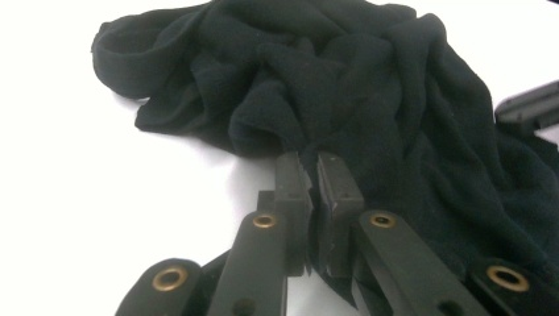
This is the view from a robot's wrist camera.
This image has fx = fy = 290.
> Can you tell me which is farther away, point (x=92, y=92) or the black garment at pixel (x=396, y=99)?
Point (x=92, y=92)
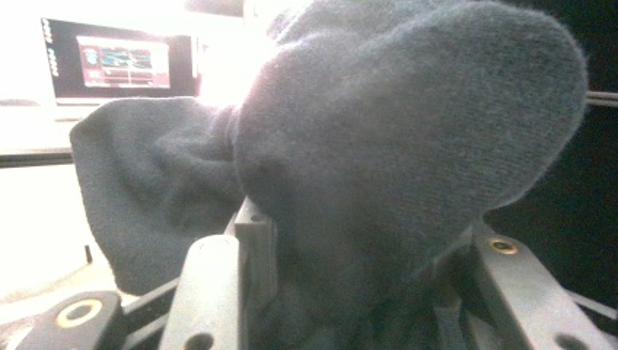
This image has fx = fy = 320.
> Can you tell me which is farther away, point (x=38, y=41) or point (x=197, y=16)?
Point (x=197, y=16)
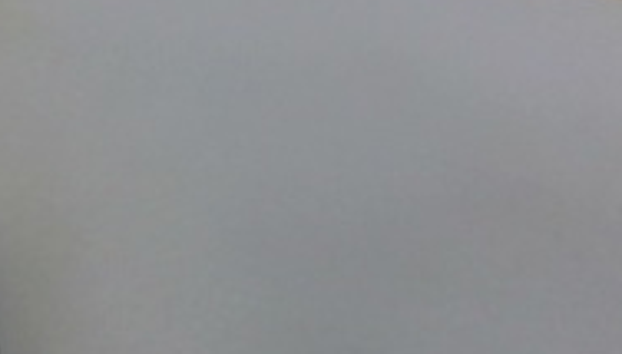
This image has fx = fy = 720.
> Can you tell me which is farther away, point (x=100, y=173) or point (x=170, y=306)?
Point (x=100, y=173)
